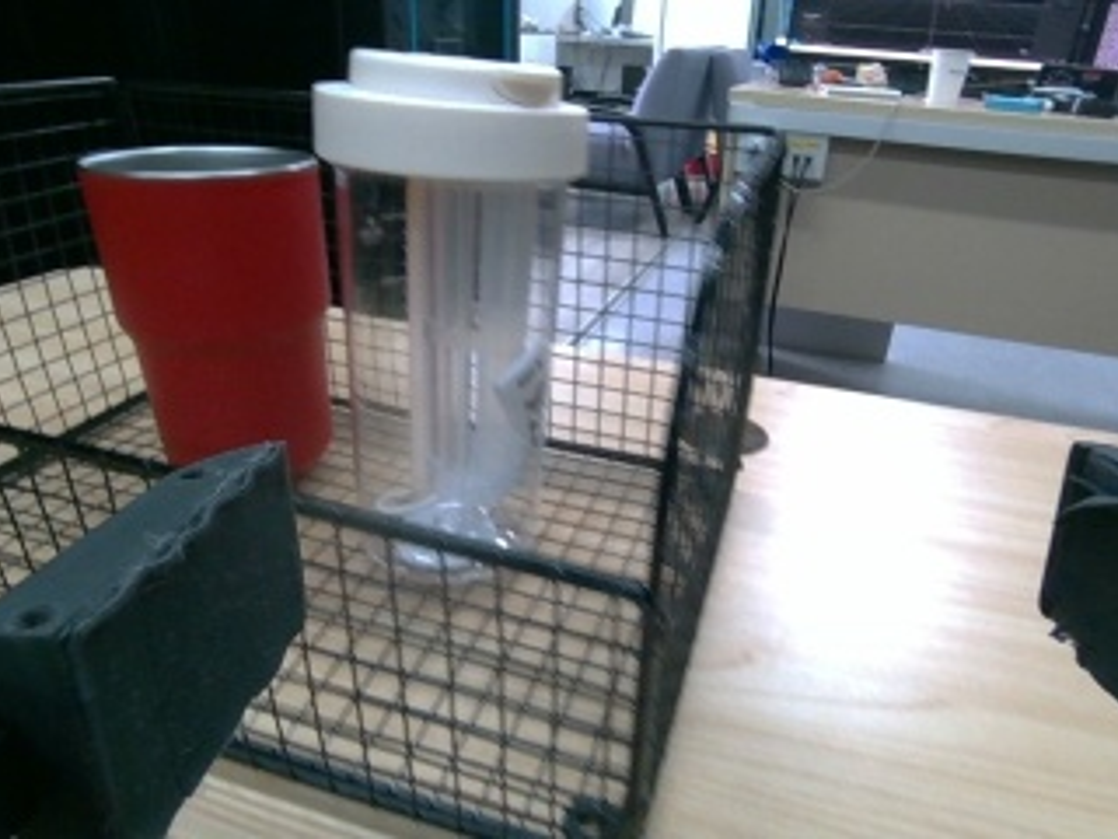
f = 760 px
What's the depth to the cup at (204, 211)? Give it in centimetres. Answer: Depth: 26.7 cm.
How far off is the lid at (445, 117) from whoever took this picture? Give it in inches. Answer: Its depth is about 8.1 in.
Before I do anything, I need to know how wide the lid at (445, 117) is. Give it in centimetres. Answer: My estimate is 3.4 cm.
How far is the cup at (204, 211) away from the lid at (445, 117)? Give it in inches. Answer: Around 4.6 in.
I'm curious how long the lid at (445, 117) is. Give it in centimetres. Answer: Somewhere around 8.0 cm.
